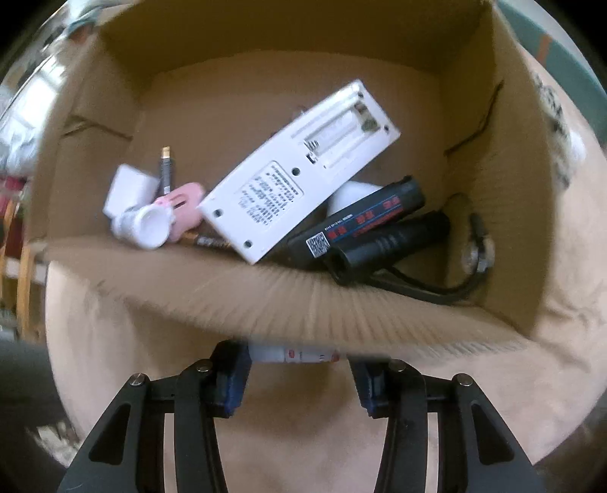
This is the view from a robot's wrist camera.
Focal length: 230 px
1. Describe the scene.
An open cardboard box sits on a pale beige surface, holding a jumble of small items, including a white device with an open battery compartment, black cylindrical objects, a cable and a small pink item. Two gripper fingers reach in from the bottom of the view, with a white object partly visible between them under the box's edge. Other clutter is blurred around the edges.
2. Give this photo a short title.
Gripper beside a box of odds and ends
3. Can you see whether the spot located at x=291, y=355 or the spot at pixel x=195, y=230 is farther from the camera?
the spot at pixel x=195, y=230
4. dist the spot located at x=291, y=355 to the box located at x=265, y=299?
3.7 cm
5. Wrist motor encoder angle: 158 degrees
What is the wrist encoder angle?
158 degrees
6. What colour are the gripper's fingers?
Mostly black
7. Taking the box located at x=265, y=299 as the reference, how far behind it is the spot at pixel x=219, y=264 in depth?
3.9 cm
